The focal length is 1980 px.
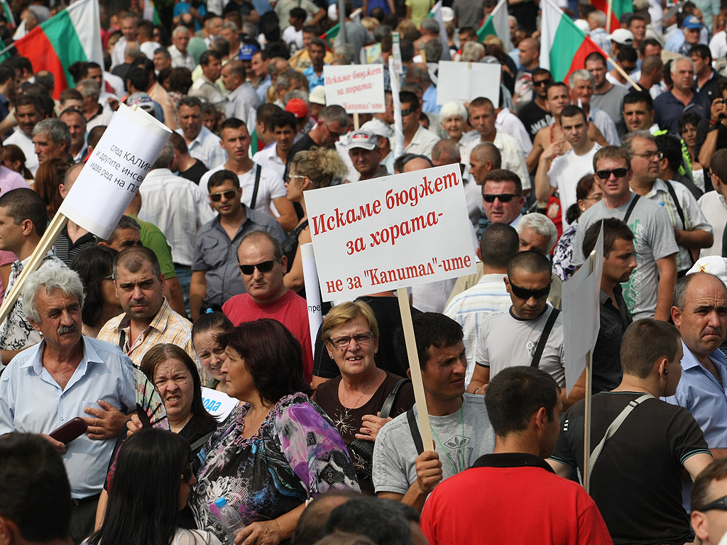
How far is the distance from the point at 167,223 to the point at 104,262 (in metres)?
4.87

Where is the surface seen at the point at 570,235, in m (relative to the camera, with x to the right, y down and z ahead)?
(1.56, -0.28, 14.88)

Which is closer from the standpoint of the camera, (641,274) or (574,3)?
(641,274)

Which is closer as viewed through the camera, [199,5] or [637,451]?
[637,451]

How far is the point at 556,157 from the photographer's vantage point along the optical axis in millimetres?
19187

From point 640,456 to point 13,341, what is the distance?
474 centimetres

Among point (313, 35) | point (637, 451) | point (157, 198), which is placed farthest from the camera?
point (313, 35)

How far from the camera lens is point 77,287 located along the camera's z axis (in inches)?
393

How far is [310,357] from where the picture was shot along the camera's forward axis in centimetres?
1286

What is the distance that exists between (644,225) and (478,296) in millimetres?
2166

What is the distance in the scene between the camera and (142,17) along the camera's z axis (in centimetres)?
4372

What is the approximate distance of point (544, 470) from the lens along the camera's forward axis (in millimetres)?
7074

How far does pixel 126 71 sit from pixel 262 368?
23.2 metres

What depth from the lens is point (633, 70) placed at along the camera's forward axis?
30.0m

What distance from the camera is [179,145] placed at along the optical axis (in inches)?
779

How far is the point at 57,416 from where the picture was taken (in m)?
9.64

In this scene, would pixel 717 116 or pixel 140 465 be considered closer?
pixel 140 465

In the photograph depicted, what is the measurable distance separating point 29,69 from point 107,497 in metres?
21.1

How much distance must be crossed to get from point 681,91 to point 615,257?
12.7 meters

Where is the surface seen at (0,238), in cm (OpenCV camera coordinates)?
(-228, -22, 1242)

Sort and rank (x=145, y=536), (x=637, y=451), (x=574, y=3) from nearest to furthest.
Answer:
1. (x=145, y=536)
2. (x=637, y=451)
3. (x=574, y=3)

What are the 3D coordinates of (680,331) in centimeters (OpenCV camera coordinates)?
(170, 31, 1059)

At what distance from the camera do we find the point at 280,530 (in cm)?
794
